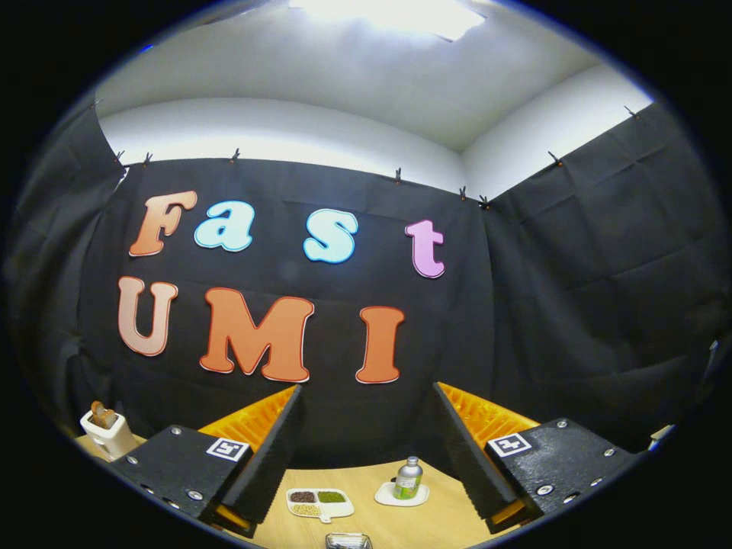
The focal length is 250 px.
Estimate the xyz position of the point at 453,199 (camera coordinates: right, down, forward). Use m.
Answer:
(0.466, -0.467, 1.233)

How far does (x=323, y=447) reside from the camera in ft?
1.96

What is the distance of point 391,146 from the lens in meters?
1.67

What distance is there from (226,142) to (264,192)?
0.81m

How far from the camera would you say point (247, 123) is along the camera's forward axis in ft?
4.22

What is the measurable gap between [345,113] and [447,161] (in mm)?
994

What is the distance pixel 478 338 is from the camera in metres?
0.93

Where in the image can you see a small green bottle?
(409,479)

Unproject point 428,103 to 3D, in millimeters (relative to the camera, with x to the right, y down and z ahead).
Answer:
(508, -1619, 1534)

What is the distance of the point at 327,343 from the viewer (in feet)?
2.38

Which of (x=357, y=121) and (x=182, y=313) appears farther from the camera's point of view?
(x=357, y=121)

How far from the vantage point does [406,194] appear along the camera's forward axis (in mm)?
1110

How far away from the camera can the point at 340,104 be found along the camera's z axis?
1.62 meters

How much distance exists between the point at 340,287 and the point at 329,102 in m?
1.88

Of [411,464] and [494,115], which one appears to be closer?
[411,464]

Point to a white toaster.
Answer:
[108,431]

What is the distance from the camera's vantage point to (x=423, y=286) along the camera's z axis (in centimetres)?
92.3

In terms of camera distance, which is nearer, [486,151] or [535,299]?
[535,299]

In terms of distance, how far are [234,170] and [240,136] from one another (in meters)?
0.67

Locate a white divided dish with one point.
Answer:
(319, 503)
